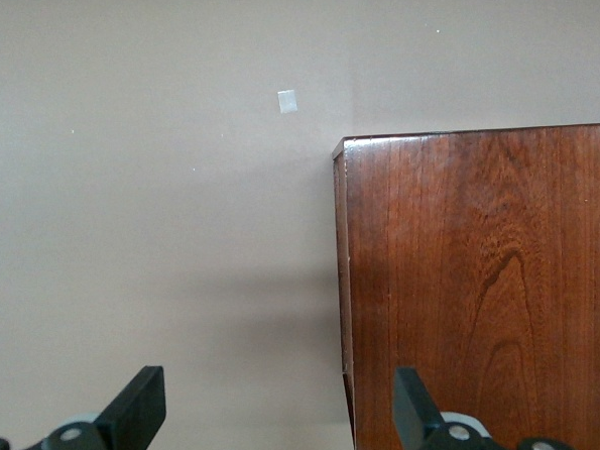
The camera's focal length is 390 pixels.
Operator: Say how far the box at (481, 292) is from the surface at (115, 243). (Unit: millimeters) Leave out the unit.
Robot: 502
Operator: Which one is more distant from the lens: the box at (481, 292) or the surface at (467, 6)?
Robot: surface at (467, 6)
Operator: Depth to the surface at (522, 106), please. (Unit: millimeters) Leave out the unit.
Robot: 554
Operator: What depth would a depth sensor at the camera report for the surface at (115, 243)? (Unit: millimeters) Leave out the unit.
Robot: 587
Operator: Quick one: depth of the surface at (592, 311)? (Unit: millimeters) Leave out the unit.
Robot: 370
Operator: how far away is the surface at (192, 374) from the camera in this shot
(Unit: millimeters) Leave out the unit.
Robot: 607
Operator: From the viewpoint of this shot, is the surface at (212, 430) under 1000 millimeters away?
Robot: Yep
